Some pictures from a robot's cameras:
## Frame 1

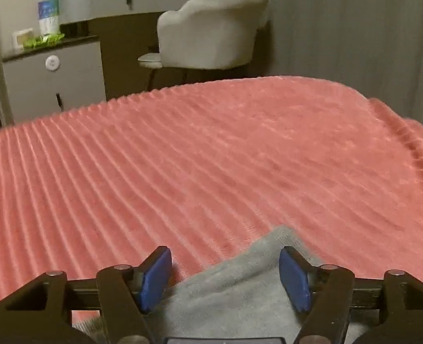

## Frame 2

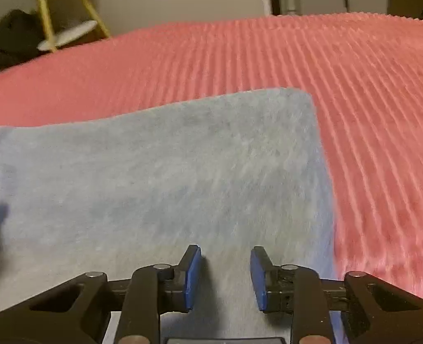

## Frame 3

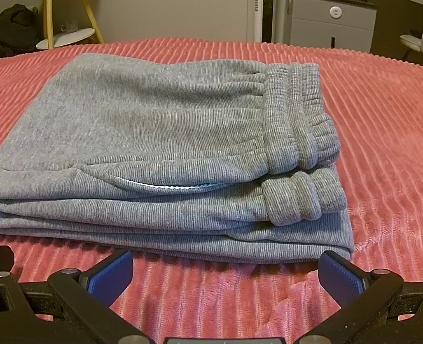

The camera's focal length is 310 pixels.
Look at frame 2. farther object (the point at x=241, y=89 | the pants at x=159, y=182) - The point at x=241, y=89
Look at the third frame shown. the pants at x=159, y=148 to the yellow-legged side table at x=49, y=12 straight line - 1659 millimetres
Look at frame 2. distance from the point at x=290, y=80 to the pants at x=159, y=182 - 194 millimetres
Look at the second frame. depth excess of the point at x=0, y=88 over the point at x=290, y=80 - 213 millimetres
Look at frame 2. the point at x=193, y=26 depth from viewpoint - 482 millimetres
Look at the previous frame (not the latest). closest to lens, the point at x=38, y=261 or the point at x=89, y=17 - The point at x=38, y=261
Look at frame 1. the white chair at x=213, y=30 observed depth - 1058 millimetres
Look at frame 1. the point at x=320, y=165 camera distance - 228 millimetres
